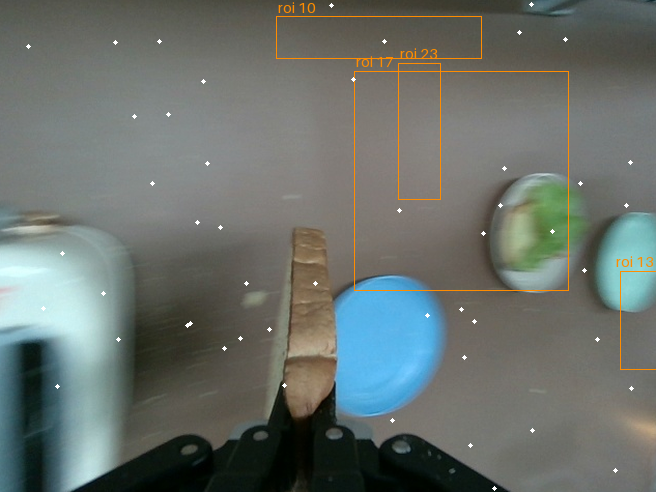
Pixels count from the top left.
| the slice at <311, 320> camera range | 163 mm |
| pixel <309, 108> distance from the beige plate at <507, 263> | 392 mm |
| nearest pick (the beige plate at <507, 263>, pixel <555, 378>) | The beige plate at <507, 263> |
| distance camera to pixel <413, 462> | 100 mm |
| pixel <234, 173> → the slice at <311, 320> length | 332 mm |
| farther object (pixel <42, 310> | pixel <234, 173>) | Pixel <234, 173> |
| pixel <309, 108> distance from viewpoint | 488 mm |
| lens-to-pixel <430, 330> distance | 591 mm |
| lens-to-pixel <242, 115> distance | 455 mm |
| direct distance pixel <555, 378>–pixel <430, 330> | 353 mm |
